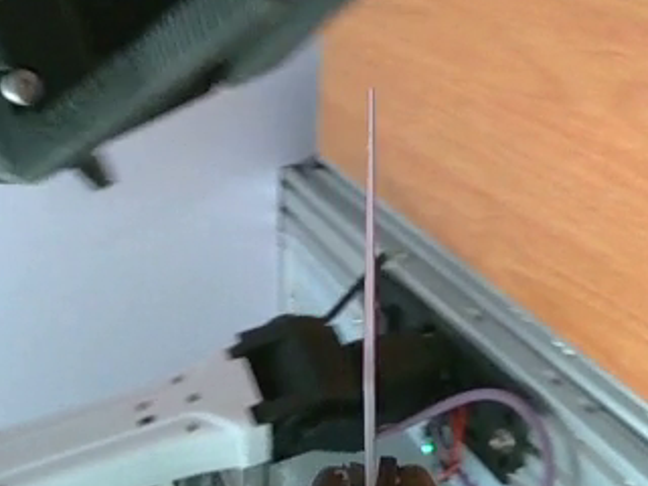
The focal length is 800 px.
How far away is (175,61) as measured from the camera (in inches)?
5.81

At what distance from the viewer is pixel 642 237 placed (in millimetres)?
388

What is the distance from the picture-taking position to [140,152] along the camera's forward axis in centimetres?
75.6

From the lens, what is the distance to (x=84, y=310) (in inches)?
31.75

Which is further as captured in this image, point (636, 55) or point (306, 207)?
point (306, 207)

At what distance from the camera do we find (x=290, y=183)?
810mm

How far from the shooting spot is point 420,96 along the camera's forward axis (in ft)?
1.84

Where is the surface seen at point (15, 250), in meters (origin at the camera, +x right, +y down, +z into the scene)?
(-0.284, 0.006, 0.751)

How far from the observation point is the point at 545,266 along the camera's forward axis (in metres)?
0.46

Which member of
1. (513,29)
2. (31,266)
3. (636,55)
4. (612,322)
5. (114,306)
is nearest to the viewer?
(636,55)

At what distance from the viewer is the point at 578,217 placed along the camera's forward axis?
1.408 feet

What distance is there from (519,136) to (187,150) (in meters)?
0.40

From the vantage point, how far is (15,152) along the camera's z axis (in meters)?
0.17

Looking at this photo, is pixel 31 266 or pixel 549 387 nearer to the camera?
pixel 549 387

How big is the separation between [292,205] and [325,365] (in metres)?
0.32

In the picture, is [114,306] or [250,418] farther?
[114,306]

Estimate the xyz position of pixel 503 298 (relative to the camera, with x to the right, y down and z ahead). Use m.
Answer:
(0.115, 0.036, 0.508)

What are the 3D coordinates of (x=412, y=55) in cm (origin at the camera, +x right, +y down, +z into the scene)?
(6.3, -13.3, 56.1)

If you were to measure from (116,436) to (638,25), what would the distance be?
362 mm

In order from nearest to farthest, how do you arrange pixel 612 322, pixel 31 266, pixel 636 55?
pixel 636 55, pixel 612 322, pixel 31 266

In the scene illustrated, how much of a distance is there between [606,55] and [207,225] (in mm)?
507

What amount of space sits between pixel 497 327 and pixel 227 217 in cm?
38.1

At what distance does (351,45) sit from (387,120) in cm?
8.0
